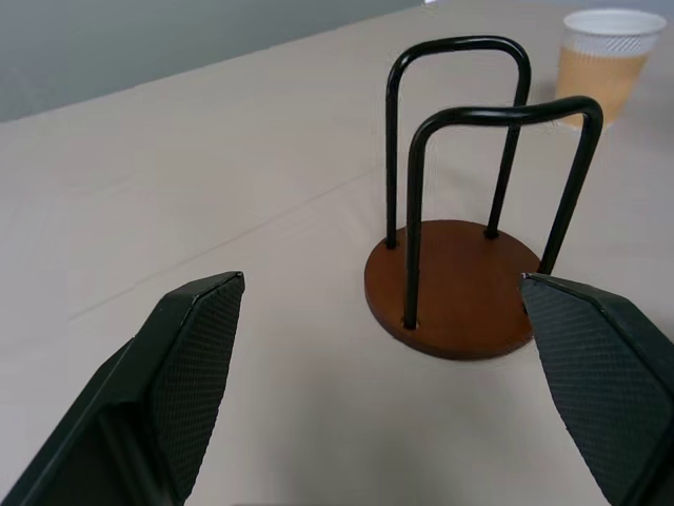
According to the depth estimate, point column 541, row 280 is ninety-six millimetres from the camera.
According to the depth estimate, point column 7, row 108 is five hundred ninety-three millimetres from the camera.
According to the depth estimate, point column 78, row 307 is two hundred seventy-seven millimetres from the camera.
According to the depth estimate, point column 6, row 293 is two hundred ninety-seven millimetres from the camera.
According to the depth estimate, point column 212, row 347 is eighty millimetres from the camera.
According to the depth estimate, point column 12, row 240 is three hundred forty-five millimetres from the camera.
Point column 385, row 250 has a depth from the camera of two hundred seventy-one millimetres.
